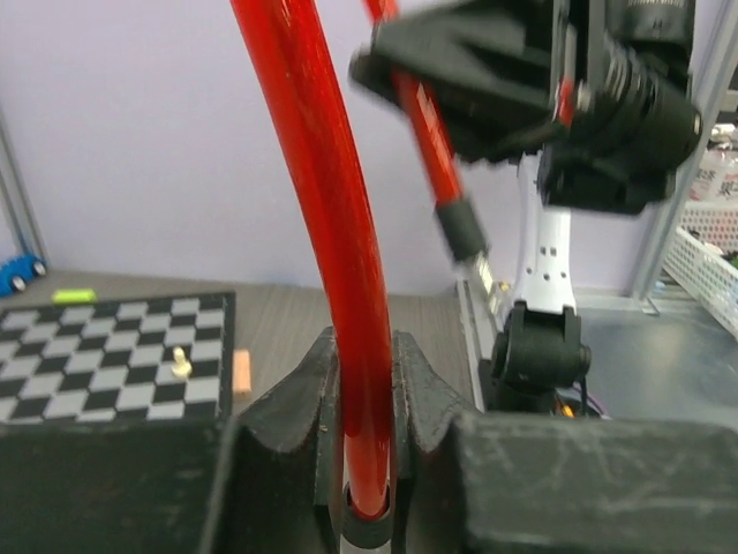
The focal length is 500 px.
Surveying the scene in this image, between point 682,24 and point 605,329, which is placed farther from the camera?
point 605,329

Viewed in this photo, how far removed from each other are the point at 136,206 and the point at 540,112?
2.449 ft

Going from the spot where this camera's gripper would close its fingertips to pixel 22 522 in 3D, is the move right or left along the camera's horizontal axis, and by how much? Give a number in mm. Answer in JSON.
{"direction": "left", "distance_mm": 20}

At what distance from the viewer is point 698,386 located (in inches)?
24.48

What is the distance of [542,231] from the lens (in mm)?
500

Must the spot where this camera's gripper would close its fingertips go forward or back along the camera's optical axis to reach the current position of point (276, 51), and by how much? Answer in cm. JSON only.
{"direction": "back", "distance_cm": 6.8}

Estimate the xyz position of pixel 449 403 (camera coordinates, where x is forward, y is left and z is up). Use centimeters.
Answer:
(9.0, -1.5, -2.3)

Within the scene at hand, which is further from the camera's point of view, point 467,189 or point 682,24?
point 467,189

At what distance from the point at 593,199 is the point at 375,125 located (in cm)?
43.4

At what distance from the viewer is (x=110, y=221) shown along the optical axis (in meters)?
0.82

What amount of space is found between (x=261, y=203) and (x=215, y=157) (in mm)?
96

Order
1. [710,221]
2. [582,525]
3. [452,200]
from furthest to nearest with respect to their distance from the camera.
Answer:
[710,221]
[452,200]
[582,525]

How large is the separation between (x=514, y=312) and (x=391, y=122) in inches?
13.95

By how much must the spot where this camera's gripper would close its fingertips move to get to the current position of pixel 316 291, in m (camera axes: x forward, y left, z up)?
(0.649, 0.082, -0.004)

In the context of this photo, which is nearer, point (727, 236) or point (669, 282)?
point (669, 282)

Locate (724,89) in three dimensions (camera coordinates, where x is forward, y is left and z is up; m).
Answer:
(0.634, -0.460, 0.242)

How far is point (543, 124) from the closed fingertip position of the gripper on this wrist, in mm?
128

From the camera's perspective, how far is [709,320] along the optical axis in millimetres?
750

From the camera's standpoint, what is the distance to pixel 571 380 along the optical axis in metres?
0.47

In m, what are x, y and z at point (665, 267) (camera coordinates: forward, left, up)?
(0.868, -0.524, 0.017)

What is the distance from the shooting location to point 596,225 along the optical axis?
30.00 inches

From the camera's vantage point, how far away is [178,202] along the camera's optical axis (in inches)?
31.20

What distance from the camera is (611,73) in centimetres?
23.7

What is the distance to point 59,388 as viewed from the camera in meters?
0.56

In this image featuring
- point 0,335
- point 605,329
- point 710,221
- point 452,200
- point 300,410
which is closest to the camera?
point 300,410

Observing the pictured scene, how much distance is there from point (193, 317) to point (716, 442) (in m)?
0.71

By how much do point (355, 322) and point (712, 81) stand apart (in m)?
0.73
